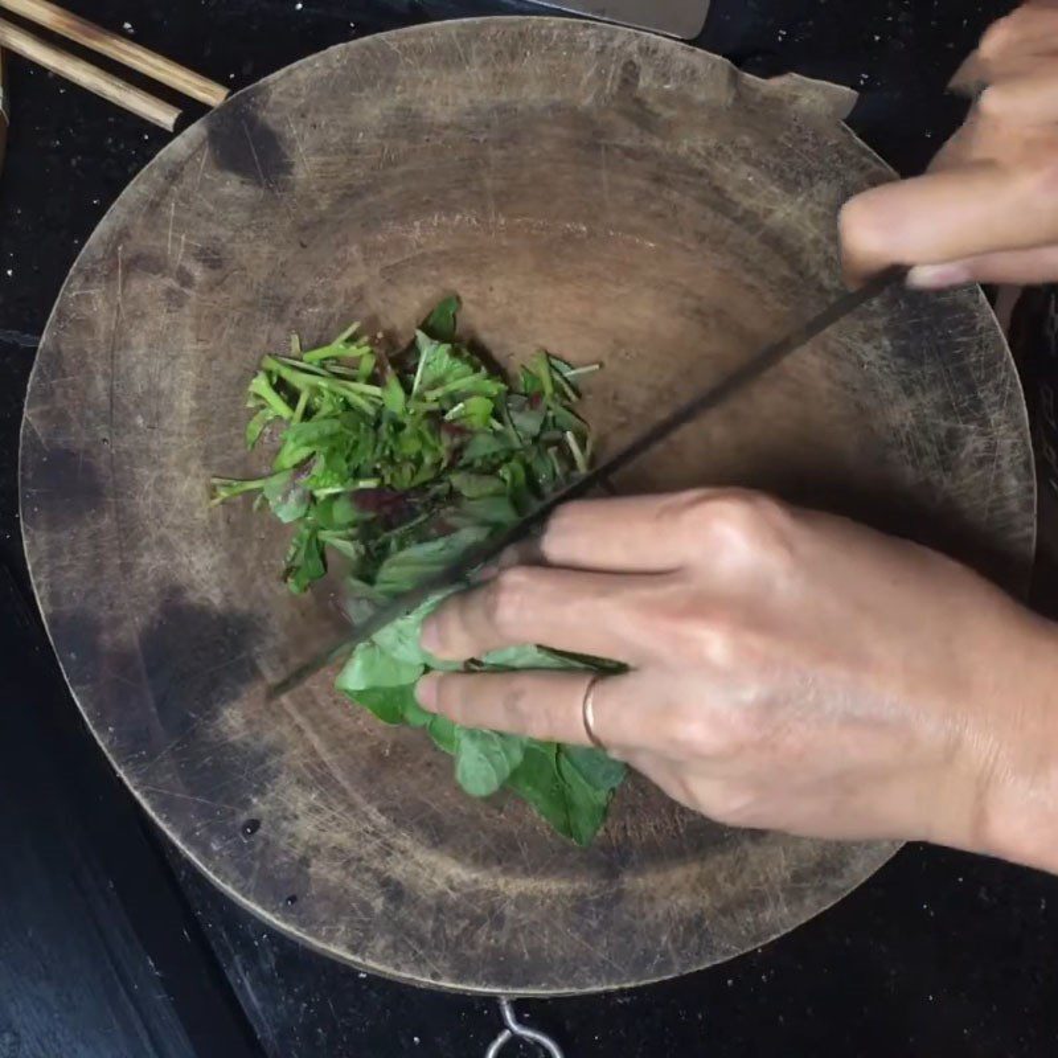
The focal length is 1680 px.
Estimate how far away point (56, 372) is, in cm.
45.5
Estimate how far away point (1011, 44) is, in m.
0.407
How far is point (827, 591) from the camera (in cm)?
39.1
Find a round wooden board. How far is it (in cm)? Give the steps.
Location: (537, 257)
Opposite edges: (220, 884), (712, 58)
Apparent span = √((712 - 220)² + (884 - 58)²) = 961 px
Physical span ≈ 27.2 cm
Depth = focal length × physical span / apparent span = 1680 × 27.2 / 961 = 47.6 cm
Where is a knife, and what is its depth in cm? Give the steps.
Location: (599, 474)
Opposite edges: (266, 696), (901, 267)
Apparent span = √((901 - 266)² + (696 - 267)²) = 766 px
Physical span ≈ 21.5 cm
Depth = focal length × physical span / apparent span = 1680 × 21.5 / 766 = 47.2 cm
